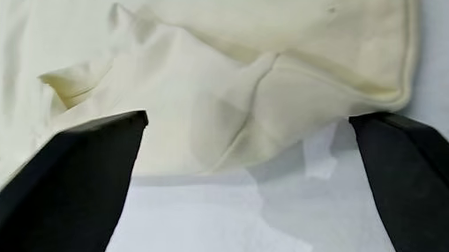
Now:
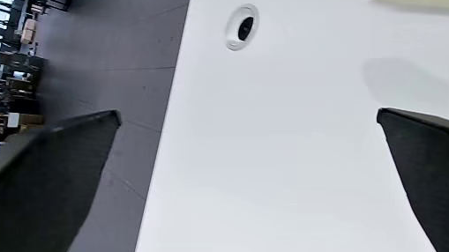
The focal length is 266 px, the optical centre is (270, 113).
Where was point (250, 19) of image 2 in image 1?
out of view
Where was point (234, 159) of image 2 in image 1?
out of view
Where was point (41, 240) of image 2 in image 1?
on the gripper
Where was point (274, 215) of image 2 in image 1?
out of view
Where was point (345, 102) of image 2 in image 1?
out of view
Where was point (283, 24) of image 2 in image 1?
out of view
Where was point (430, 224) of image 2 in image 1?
on the gripper
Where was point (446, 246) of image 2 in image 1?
on the gripper
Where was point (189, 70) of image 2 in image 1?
out of view
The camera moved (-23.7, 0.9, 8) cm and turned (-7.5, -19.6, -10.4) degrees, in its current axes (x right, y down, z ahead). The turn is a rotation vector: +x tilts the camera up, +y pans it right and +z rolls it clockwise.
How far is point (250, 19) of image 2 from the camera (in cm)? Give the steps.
Same point in image 1: out of view, so can't triangulate
Estimated depth ≈ 34.5 cm
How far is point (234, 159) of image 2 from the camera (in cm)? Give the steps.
Same point in image 1: out of view, so can't triangulate
Estimated depth ≈ 31.4 cm
